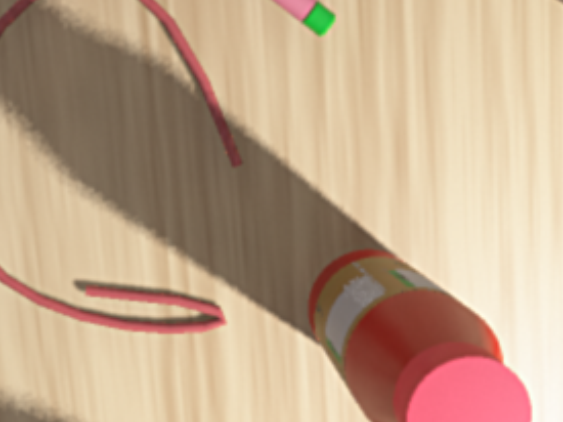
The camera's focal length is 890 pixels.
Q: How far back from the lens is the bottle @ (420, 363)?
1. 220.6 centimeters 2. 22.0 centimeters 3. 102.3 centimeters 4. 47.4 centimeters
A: 2.
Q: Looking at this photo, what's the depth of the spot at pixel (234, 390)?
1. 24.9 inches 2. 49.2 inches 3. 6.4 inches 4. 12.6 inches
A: 4.
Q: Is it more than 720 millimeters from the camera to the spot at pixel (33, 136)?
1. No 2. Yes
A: 1.
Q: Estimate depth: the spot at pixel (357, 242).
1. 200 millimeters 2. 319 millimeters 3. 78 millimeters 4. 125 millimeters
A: 2.
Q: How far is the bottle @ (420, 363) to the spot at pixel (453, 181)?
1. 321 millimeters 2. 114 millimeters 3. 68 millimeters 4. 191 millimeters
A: 2.
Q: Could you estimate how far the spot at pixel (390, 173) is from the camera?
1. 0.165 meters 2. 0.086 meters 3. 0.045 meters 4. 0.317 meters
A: 4.
